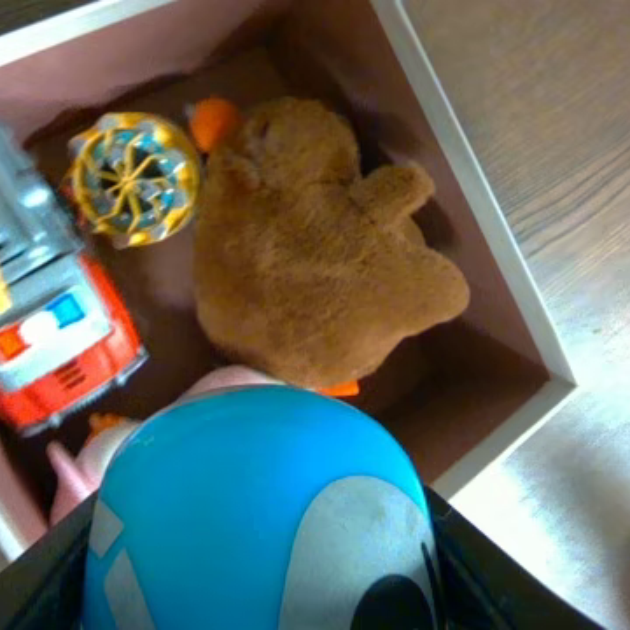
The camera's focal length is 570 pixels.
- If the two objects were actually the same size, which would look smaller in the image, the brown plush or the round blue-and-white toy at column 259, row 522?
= the brown plush
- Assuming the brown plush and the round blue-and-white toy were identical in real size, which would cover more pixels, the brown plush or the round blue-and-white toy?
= the round blue-and-white toy
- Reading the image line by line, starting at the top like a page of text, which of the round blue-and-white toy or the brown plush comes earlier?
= the brown plush
